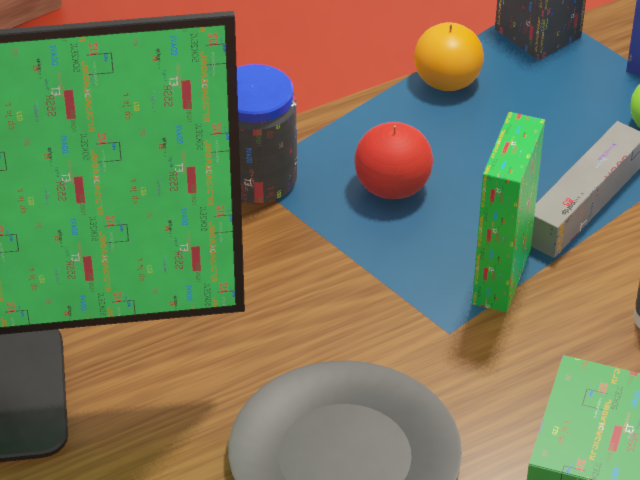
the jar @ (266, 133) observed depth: 6.7 feet.
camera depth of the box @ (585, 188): 6.8 feet.
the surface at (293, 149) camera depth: 6.8 feet.
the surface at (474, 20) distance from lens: 12.5 feet.
